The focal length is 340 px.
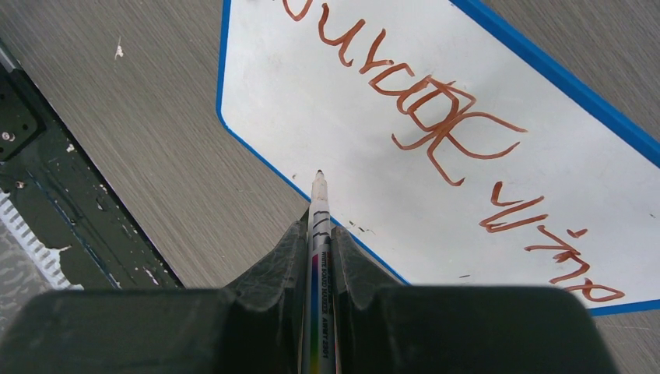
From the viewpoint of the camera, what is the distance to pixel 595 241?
173mm

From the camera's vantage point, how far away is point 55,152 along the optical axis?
1.194 feet

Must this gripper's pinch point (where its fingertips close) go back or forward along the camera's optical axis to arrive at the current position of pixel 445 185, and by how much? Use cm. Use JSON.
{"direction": "forward", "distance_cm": 5.4}

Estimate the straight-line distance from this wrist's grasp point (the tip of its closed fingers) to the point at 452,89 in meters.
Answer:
0.094

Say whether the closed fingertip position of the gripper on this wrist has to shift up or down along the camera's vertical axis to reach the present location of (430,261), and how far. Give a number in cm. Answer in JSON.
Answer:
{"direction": "down", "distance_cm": 3.7}

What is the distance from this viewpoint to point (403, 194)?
0.753ft

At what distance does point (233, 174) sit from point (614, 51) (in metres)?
0.364

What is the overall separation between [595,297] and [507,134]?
0.118 meters

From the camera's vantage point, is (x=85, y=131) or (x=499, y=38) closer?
(x=499, y=38)

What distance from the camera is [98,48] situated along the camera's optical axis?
347 mm

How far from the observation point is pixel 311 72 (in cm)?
20.4

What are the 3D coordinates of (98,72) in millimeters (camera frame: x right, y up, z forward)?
(-239, 124, 349)

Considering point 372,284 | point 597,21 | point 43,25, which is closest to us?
point 372,284

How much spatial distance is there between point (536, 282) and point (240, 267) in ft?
0.869

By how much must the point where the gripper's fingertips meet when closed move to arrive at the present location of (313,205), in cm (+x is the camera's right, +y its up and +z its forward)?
(-0.3, 1.1, 1.0)

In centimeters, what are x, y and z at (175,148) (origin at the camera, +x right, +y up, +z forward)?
(-15.6, 4.4, 34.8)

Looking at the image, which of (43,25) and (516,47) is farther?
(43,25)

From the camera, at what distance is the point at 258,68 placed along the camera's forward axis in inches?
8.94

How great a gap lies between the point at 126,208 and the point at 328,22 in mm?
305

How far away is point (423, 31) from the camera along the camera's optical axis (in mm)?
153

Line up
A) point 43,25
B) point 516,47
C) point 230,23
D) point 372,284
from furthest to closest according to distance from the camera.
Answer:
point 43,25, point 230,23, point 516,47, point 372,284

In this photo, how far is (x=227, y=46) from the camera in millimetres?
229

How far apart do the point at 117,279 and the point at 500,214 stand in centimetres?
38.5

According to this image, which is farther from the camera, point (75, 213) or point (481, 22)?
point (75, 213)

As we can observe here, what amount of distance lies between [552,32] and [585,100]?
0.680 feet

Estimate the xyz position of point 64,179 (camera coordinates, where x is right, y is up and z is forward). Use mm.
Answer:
(-287, 13, 366)

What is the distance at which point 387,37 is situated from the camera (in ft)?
0.538
